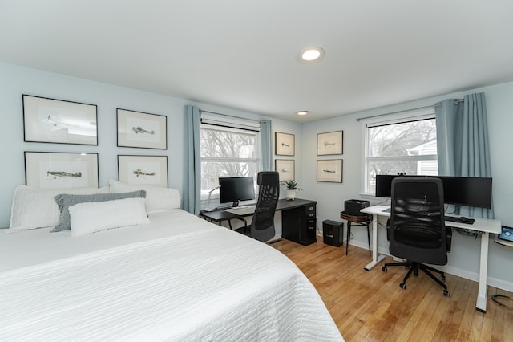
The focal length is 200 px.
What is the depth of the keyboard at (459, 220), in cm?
227.5
